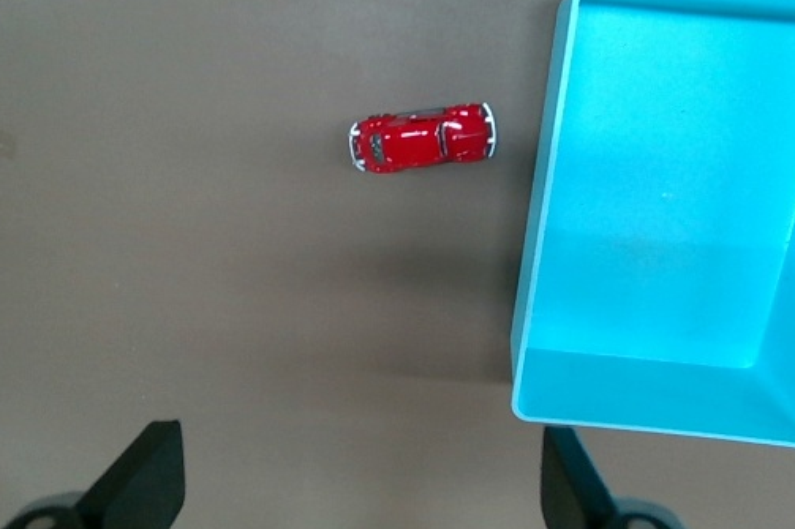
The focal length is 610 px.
<question>Closer to the TCP: the blue box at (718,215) or the car?</question>
<answer>the car</answer>
